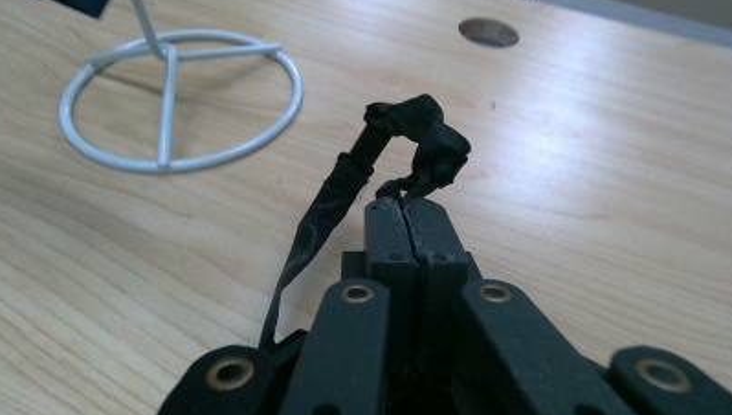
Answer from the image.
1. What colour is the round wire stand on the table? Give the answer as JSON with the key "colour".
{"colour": "white"}
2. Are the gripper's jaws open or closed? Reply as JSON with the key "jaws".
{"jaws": "closed"}
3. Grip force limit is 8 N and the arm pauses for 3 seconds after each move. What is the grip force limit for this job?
The grip force limit is 8 N.
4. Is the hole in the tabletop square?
No, it's round.
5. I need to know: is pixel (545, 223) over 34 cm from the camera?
No
